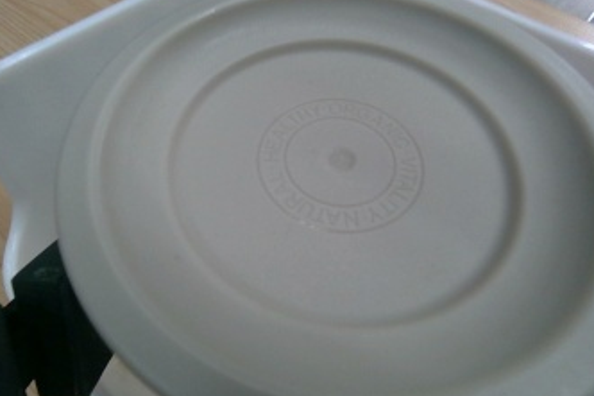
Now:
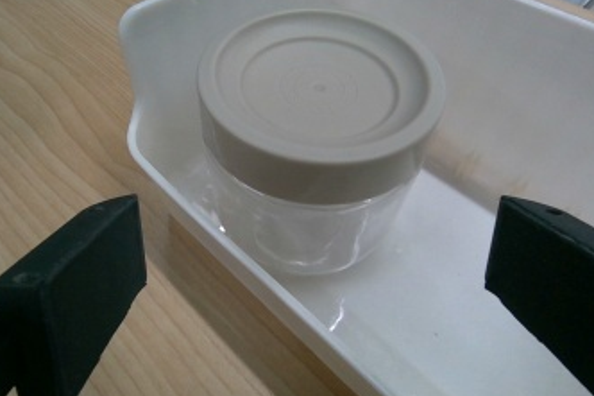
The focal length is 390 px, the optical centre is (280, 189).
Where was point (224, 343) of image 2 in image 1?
out of view
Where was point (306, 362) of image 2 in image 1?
out of view
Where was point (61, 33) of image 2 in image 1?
out of view
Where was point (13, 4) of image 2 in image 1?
out of view
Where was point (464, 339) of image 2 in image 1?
out of view
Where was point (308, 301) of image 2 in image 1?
out of view
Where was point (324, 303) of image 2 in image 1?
out of view
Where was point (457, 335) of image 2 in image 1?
out of view
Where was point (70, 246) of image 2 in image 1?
on the gripper
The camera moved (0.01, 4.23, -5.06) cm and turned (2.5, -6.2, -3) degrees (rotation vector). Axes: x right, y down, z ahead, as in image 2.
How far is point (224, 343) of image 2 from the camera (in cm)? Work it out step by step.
Match in image 1: out of view, so can't triangulate
Depth ~ 16.1 cm
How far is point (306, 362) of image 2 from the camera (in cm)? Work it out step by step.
Match in image 1: out of view, so can't triangulate
Depth ~ 15.7 cm
